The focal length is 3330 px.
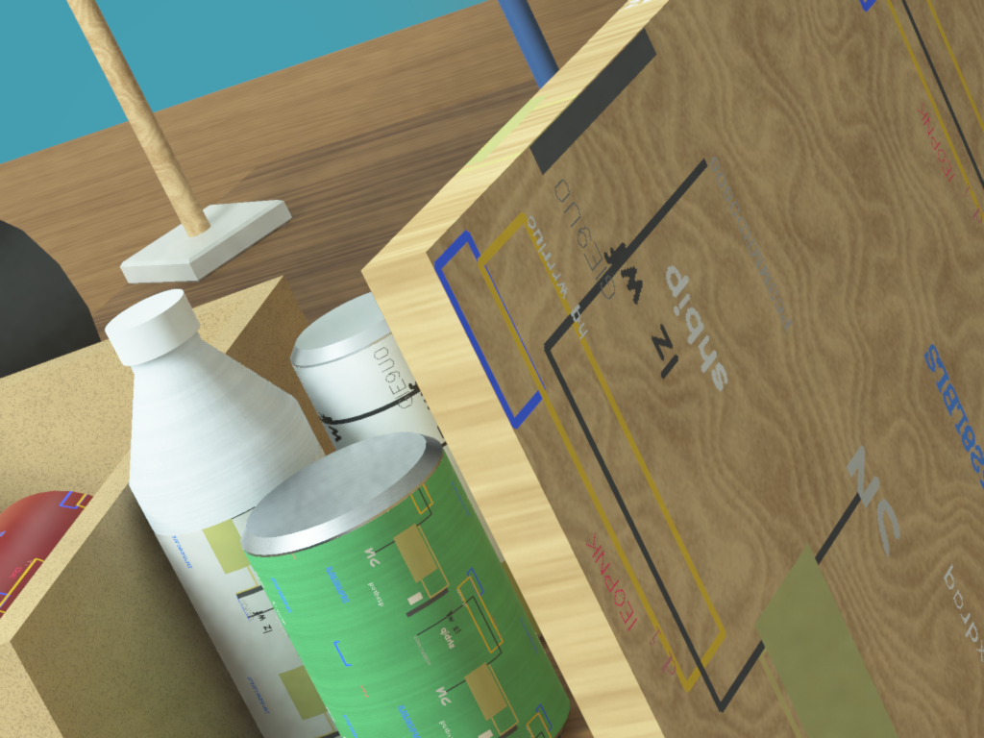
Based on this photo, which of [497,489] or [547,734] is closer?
[497,489]

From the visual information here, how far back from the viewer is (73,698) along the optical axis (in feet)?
3.58

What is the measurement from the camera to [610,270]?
2.879ft

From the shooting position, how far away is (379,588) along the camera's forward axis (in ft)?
3.51

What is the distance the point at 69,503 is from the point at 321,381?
196 millimetres

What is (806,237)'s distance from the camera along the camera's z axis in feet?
3.19

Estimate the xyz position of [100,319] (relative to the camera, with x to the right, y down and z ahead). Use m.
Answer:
(-0.226, -0.029, 1.921)

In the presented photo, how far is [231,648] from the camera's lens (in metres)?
1.16

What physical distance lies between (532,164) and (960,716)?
0.24 meters

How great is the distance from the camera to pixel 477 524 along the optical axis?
1099mm

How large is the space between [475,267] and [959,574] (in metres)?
0.25

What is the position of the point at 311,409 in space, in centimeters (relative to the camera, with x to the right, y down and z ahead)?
(-7.1, 1.6, 131.7)

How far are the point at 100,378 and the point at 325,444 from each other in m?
0.10

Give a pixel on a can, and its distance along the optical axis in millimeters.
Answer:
(401, 599), 1073 millimeters

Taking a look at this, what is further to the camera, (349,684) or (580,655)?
(349,684)

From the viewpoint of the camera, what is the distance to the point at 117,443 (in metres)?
1.37

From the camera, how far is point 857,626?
0.95 meters

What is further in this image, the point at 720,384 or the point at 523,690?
the point at 523,690
